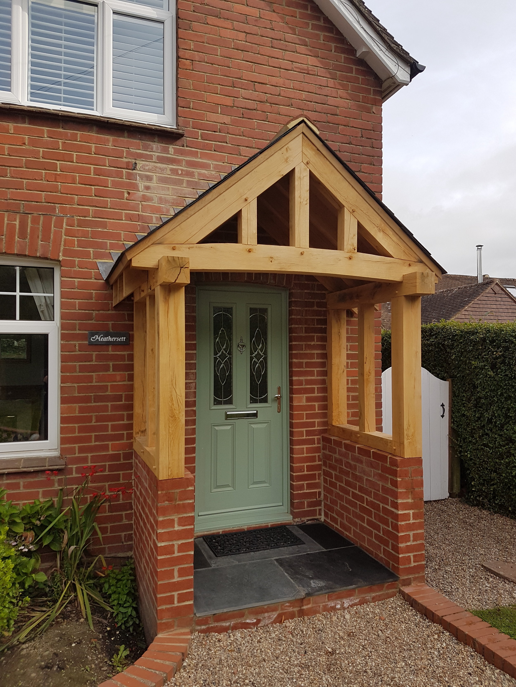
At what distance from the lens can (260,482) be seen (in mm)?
4938

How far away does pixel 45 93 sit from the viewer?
14.4ft

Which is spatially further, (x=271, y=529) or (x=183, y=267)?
(x=271, y=529)

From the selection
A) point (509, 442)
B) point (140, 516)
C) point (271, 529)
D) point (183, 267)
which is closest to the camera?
point (183, 267)

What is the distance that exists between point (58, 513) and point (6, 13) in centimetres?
437

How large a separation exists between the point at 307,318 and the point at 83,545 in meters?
2.92

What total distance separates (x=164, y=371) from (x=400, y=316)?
1.92 metres

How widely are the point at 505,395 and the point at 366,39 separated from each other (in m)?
4.28

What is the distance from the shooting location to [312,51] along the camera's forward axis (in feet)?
17.0

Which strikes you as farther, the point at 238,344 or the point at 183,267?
the point at 238,344

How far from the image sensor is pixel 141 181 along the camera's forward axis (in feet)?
14.7

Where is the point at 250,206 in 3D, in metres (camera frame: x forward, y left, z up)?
(3.50, 0.05, 0.99)

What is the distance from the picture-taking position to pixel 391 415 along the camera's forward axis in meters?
4.72

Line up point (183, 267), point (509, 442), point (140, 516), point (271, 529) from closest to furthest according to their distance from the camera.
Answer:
point (183, 267) < point (140, 516) < point (271, 529) < point (509, 442)

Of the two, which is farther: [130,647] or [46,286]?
[46,286]

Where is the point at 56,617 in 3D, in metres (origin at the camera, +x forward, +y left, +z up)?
(3.58, 1.48, -2.02)

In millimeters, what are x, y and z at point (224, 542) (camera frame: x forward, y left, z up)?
(4457, 310, -1827)

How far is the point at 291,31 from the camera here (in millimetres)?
5098

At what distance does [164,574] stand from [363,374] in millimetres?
2405

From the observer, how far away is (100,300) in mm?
4297

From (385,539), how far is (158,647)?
1.93 meters

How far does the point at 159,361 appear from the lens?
10.7 ft

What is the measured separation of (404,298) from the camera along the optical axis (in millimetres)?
3904
